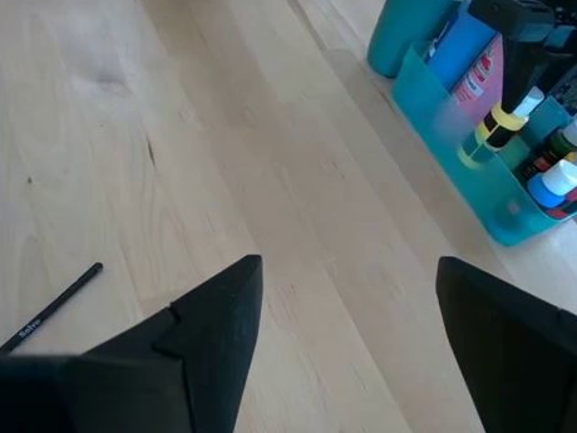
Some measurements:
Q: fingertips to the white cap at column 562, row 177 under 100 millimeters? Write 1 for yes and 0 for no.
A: 0
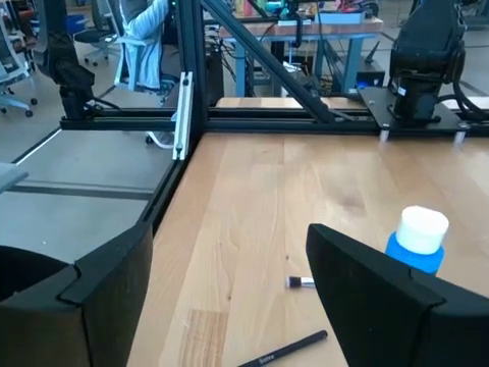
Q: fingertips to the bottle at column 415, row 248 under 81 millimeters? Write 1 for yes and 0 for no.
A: 0
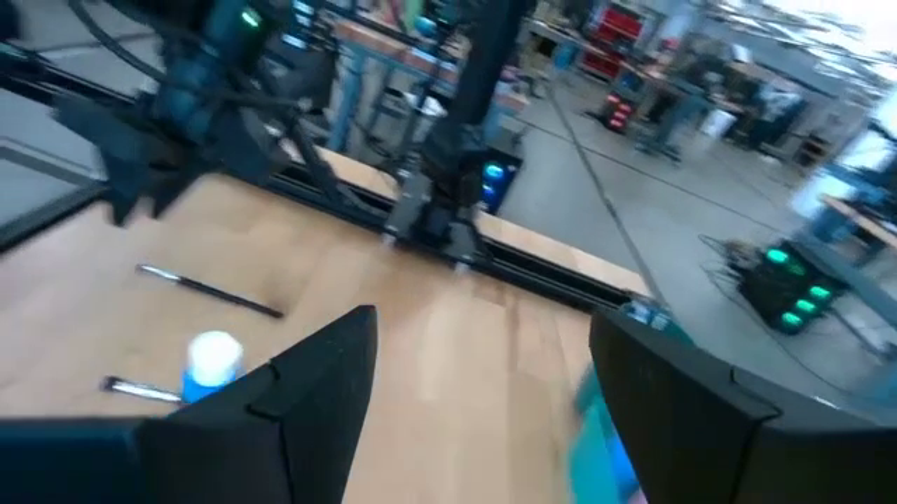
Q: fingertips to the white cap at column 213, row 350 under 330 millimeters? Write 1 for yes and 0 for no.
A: 1
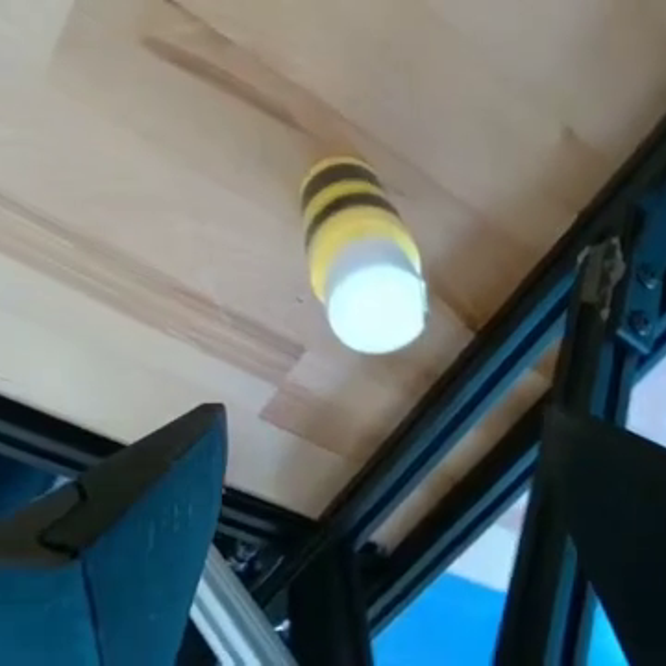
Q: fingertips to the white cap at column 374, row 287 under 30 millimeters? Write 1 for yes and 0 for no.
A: 0
